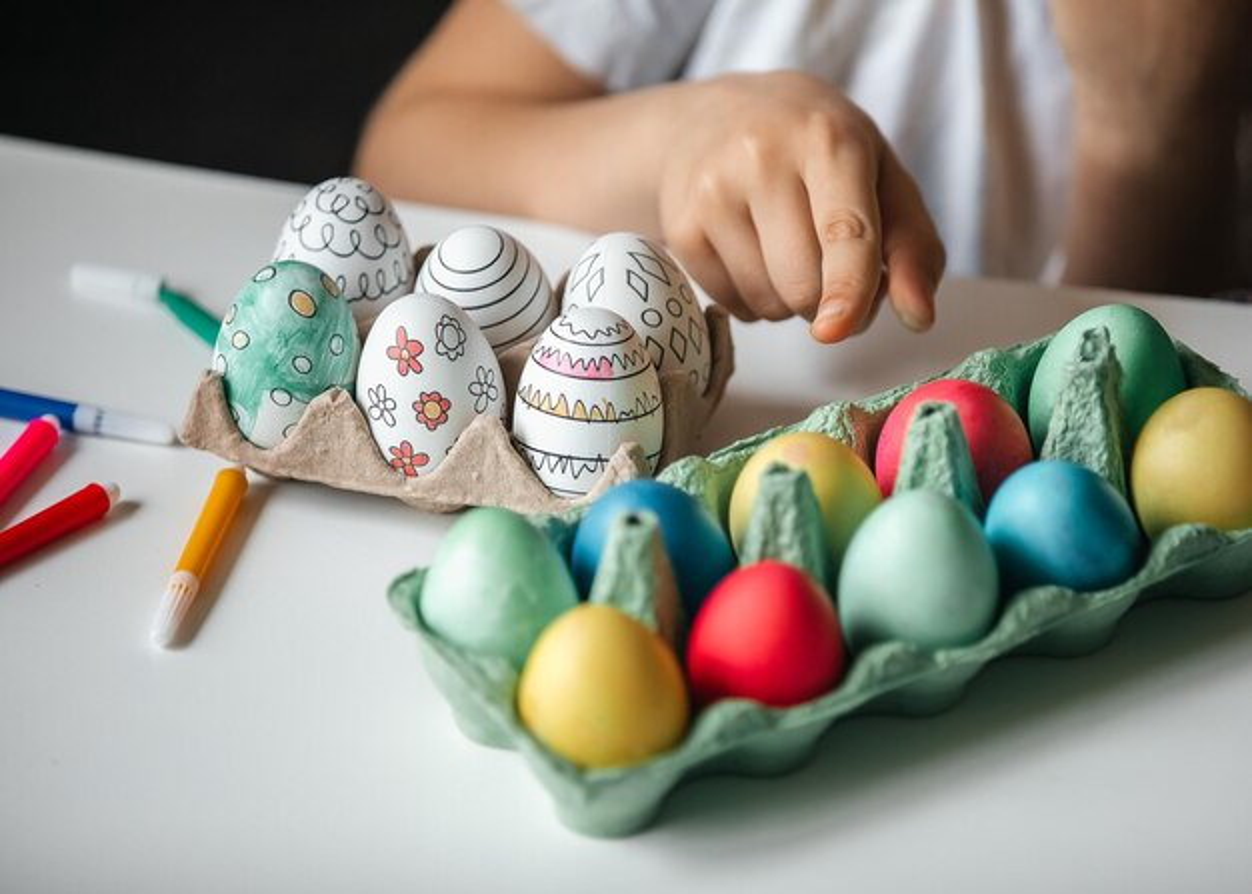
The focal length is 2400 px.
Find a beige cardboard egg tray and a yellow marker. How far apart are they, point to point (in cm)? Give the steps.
Beige cardboard egg tray: pixel (471, 455), depth ≈ 69.3 cm
Yellow marker: pixel (199, 553), depth ≈ 69.6 cm
Offset in the image plane ≈ 8.4 cm
Depth offset = 69.6 - 69.3 = 0.3 cm
Distance = sqrt(offset in the image plane^2 + depth offset^2) = sqrt(8.4^2 + 0.3^2) = 8.4 cm
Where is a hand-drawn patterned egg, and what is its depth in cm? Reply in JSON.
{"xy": [587, 401], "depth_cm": 68.6}
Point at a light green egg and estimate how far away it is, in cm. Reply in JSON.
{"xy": [285, 349], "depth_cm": 70.6}
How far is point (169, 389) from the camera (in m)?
0.790
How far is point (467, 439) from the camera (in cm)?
69.1
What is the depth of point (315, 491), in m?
0.734
